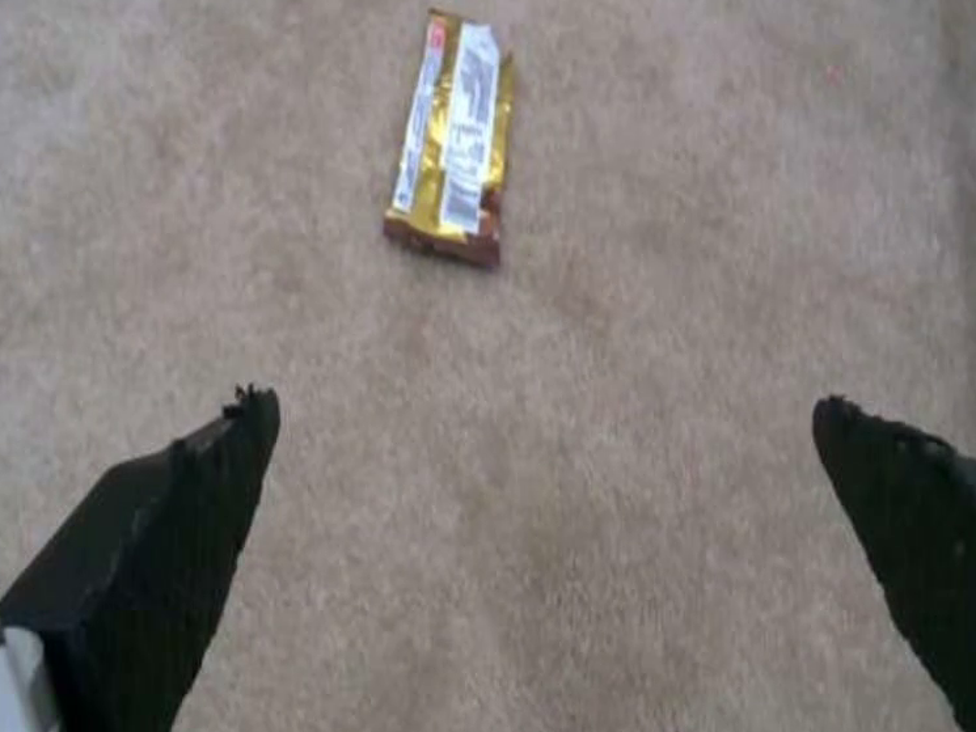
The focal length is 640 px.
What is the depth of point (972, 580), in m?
0.09
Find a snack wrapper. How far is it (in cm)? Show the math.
Pixel: (452, 139)
Edges: (406, 126), (507, 148)
Size in pixels = sqrt((507 - 406)**2 + (148 - 126)**2) = 103 px
Actual size ~ 7.1 cm
Distance from the camera = focal length * actual size / size in pixels = 640 * 7.1 / 103 = 44.1 cm
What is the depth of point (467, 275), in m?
0.41
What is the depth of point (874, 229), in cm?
48.4
